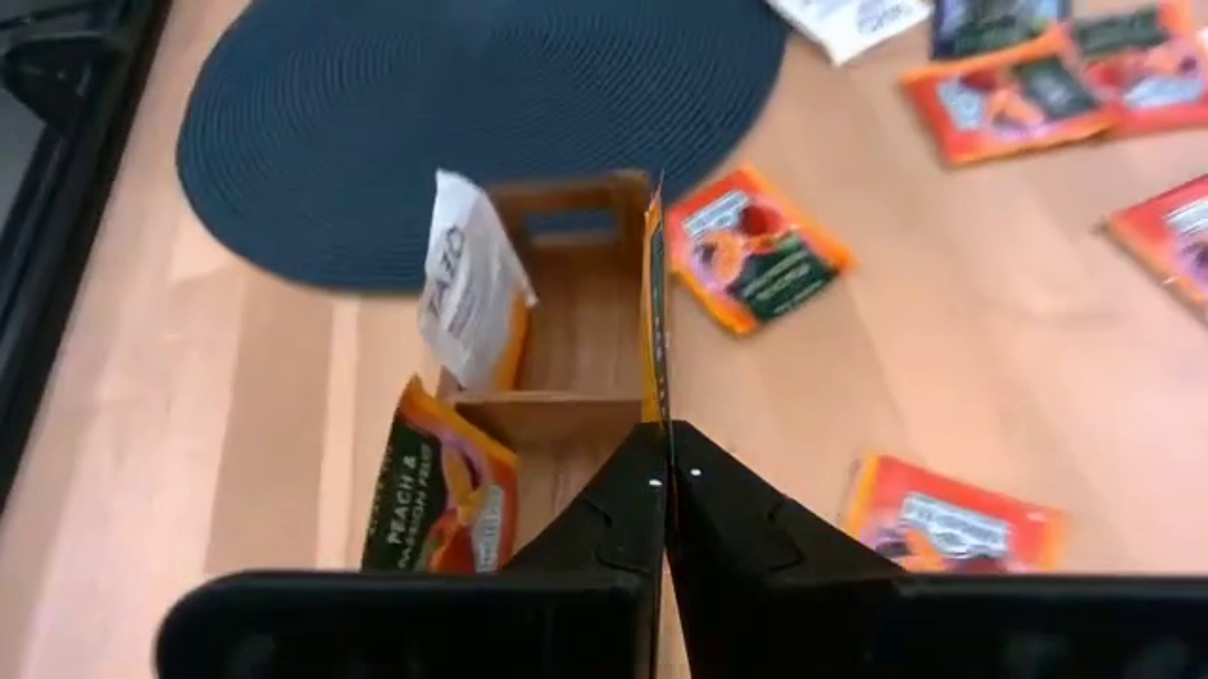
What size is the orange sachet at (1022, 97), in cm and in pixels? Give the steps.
Actual span ~ 7.7 cm
Edge pixels: (925, 122), (1082, 82)
Span in the image = sqrt((1082 - 925)**2 + (122 - 82)**2) = 162 px
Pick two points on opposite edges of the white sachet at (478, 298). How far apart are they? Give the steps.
Actual span ~ 6.9 cm
Edge pixels: (467, 387), (491, 203)
Span in the image = sqrt((491 - 467)**2 + (387 - 203)**2) = 186 px
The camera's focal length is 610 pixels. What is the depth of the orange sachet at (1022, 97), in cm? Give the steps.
Depth = focal length * actual span / span in the image = 610 * 7.7 / 162 = 29.0 cm
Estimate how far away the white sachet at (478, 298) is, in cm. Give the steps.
Depth = focal length * actual span / span in the image = 610 * 6.9 / 186 = 22.6 cm
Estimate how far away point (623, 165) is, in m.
0.31
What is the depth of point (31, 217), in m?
0.34
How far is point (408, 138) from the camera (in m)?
0.35
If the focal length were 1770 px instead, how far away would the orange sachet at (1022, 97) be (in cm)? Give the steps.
Depth = focal length * actual span / span in the image = 1770 * 7.7 / 162 = 84.1 cm
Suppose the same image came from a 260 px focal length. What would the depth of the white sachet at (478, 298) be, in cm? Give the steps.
Depth = focal length * actual span / span in the image = 260 * 6.9 / 186 = 9.6 cm
